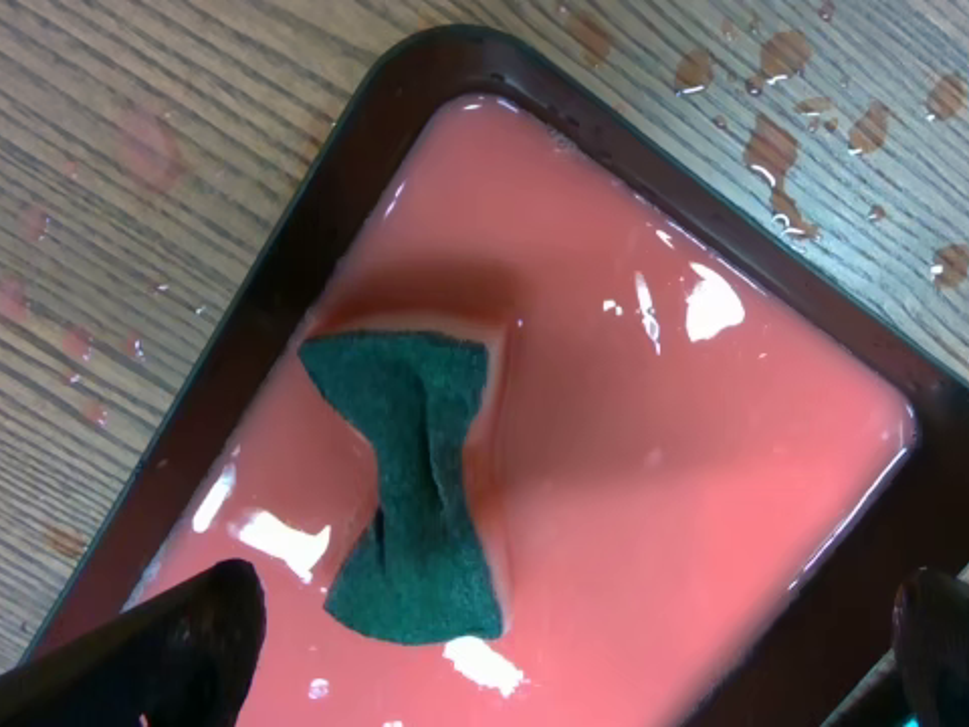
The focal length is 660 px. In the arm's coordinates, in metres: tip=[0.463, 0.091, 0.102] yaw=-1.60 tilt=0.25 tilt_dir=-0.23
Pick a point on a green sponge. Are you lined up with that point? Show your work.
Green sponge: at (420, 485)
Where the gripper would land: (561, 407)
Offset right in the image ≈ -0.037 m
Offset up in the image ≈ -0.014 m
Image right, in the arm's axes = (cos(yaw), sin(yaw)) = (cos(-1.60), sin(-1.60)) = (-0.029, -1.000)
Image up, in the arm's axes = (-sin(yaw), cos(yaw)) = (1.000, -0.029)
Move = offset right × image right + offset up × image up = -0.037 × (-0.029, -1.000) + (-0.014) × (1.000, -0.029) = (-0.013, 0.037) m
Target = tip + move = (0.463, 0.091) + (-0.013, 0.037) = (0.450, 0.128) m
Length of the move = √((-0.013)² + 0.037²) = 0.039 m
Lined up (within 0.02 m)? 0.039 ≥ 0.02, so no
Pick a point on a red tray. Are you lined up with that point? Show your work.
Red tray: at (741, 485)
Where the gripper would land: (561, 407)
Offset right in the image ≈ 0.057 m
Offset up in the image ≈ -0.025 m
Image right, in the arm's axes = (cos(yaw), sin(yaw)) = (cos(-1.60), sin(-1.60)) = (-0.029, -1.000)
Image up, in the arm's axes = (-sin(yaw), cos(yaw)) = (1.000, -0.029)
Move = offset right × image right + offset up × image up = 0.057 × (-0.029, -1.000) + (-0.025) × (1.000, -0.029) = (-0.027, -0.056) m
Target = tip + move = (0.463, 0.091) + (-0.027, -0.056) = (0.436, 0.035) m
Length of the move = √((-0.027)² + (-0.056)²) = 0.062 m
Lined up (within 0.02 m)? 0.062 ≥ 0.02, so no
